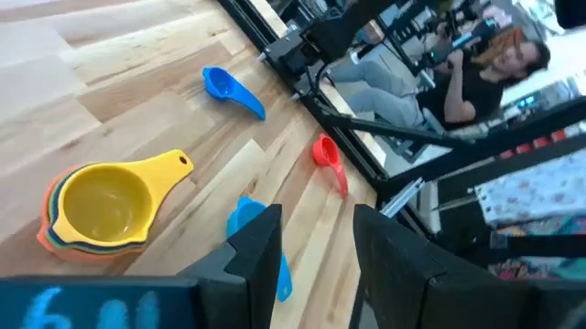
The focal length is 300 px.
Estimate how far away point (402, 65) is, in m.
1.939
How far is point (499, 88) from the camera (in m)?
1.716
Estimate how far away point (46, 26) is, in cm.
33.5
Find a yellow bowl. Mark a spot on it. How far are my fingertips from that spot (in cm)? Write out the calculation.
Where the fingertips would meet: pixel (322, 218), depth ≈ 11.0 cm
Yellow bowl: pixel (104, 206), depth ≈ 27.0 cm
Forward = object depth - fingertip depth = 27.0 - 11.0 = 16.0 cm
Right of the fingertips ≈ -18.5 cm
Down from the fingertips ≈ 1.7 cm
Straight-line distance = √(forward² + right² + down²) = √(16.0² + (-18.5)² + 1.7²) = 24.5 cm
